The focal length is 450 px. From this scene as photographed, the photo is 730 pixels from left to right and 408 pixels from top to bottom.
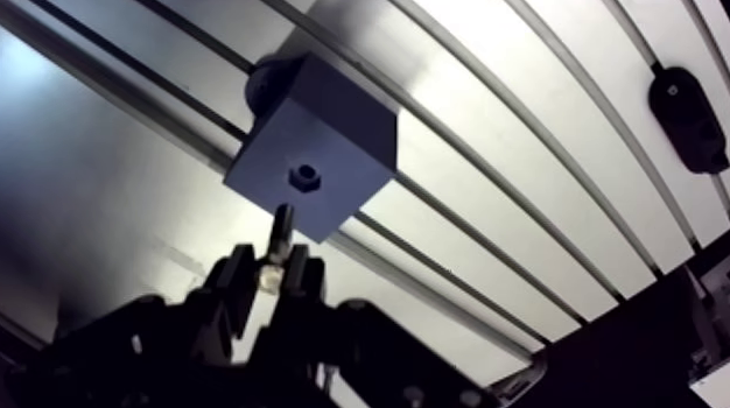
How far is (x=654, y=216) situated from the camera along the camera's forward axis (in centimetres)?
33.6

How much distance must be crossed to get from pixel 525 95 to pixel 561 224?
0.126 metres

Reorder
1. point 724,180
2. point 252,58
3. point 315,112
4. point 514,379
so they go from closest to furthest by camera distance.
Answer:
point 315,112, point 252,58, point 724,180, point 514,379

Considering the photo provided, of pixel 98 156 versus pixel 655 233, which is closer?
pixel 98 156

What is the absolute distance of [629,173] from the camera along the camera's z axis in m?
0.312

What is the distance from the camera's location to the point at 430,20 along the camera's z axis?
265 mm

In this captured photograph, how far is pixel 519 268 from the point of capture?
1.299 ft

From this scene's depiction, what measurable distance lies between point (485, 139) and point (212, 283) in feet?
0.731

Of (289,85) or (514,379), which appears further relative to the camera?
(514,379)

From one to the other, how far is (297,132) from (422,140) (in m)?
0.109

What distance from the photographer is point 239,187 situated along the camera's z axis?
259 millimetres

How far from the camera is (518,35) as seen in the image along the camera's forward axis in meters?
0.258

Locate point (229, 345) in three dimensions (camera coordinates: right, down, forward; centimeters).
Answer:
(-4.4, 4.6, 13.7)

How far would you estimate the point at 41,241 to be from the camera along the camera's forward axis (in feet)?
1.318

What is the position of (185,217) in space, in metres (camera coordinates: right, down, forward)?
(-0.153, 0.011, 0.361)

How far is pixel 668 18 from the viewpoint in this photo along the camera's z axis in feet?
0.763

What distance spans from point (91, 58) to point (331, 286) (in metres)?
0.284

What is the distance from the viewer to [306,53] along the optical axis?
0.904 feet

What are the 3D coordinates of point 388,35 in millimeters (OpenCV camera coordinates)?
(15, -105, 266)

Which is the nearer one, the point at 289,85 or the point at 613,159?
the point at 289,85

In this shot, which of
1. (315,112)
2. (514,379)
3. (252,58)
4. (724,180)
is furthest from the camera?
(514,379)

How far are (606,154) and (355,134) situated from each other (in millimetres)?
200

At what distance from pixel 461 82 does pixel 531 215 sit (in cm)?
13.5
